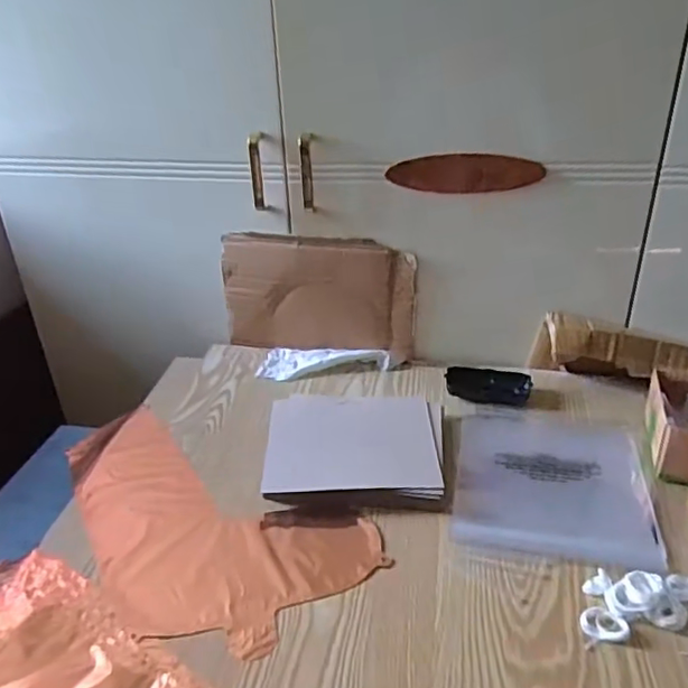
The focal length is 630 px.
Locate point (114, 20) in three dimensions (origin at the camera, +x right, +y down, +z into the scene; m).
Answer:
(-0.356, -0.502, 0.978)

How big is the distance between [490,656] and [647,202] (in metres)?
0.57

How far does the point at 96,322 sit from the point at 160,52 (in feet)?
1.52

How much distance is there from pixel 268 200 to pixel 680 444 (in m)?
0.58

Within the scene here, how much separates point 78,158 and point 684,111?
982 mm

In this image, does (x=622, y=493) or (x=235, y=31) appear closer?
(x=622, y=493)

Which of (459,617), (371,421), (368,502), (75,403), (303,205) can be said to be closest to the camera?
(459,617)

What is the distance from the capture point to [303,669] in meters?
0.52

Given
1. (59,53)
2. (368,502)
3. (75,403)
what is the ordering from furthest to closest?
(75,403) > (59,53) > (368,502)

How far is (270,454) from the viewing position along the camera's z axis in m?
0.72

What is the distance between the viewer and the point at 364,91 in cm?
77.5

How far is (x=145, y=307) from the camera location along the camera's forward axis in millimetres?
1121

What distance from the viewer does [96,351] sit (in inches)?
44.13

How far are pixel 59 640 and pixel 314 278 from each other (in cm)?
53.7

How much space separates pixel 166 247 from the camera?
106.8 centimetres

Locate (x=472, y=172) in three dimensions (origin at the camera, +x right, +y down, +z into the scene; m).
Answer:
(0.165, -0.222, 0.812)

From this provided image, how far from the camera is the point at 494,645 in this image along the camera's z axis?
1.739 feet

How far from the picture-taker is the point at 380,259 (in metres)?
0.87

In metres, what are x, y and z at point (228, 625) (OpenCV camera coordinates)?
(-0.102, 0.249, 0.556)

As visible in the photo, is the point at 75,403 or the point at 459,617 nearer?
the point at 459,617

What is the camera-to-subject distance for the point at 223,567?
2.007 ft

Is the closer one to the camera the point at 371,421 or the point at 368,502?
the point at 368,502

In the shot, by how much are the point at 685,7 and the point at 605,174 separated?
0.19 m
